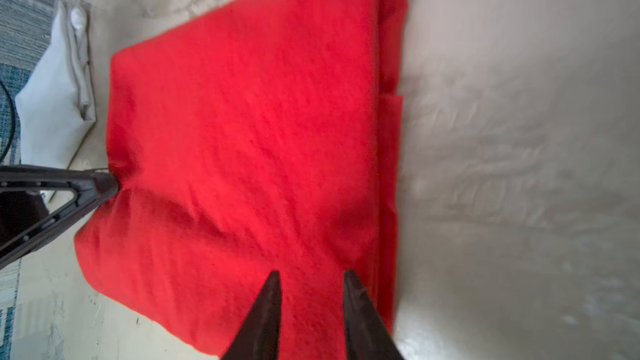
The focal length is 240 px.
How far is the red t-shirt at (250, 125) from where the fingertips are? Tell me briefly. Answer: Straight-line range from the fingertips to the red t-shirt at (250, 125): 0.084 metres.
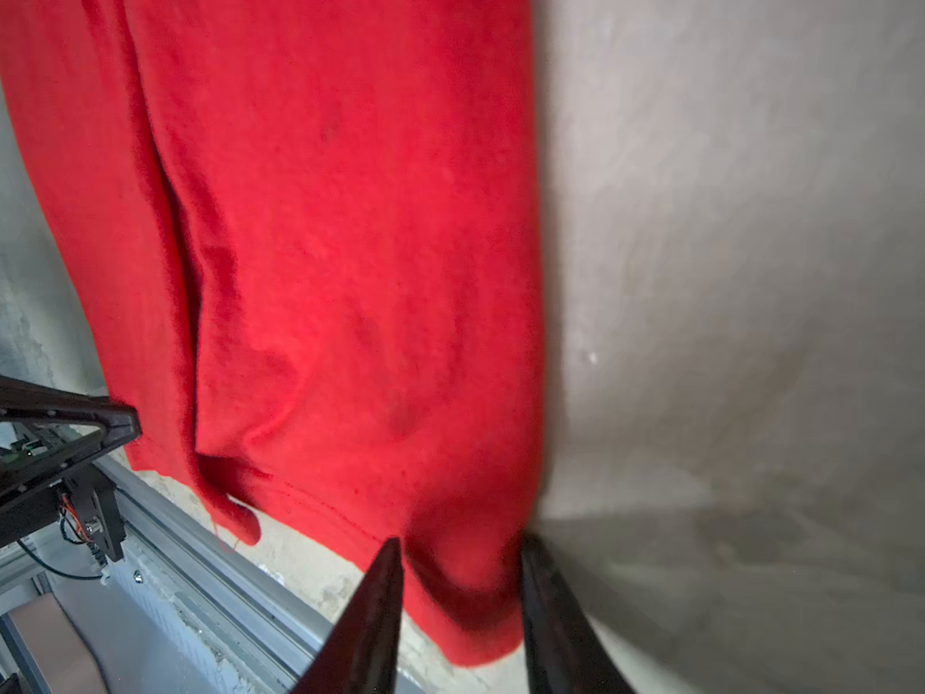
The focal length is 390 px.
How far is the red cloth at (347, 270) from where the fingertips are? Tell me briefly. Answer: Straight-line range from the fingertips to the red cloth at (347, 270): 0.071 metres.
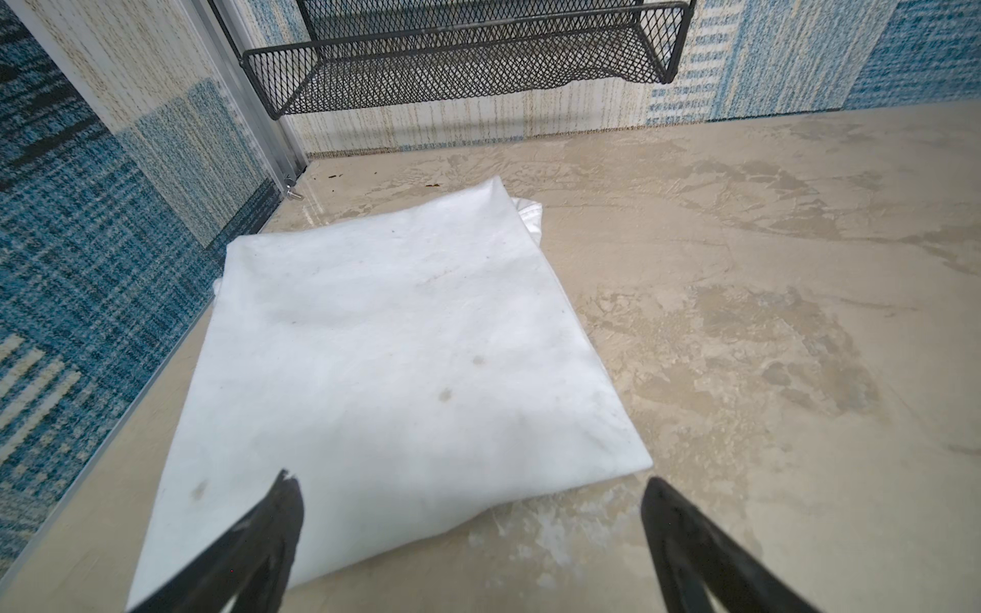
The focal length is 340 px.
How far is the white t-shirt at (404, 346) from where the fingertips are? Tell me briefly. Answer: Straight-line range from the fingertips to the white t-shirt at (404, 346): 0.105 metres.
